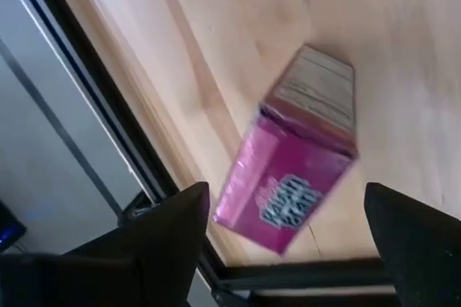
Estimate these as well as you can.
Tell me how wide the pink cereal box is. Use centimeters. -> 4.1 cm
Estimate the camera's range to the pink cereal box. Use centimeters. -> 12.1 cm
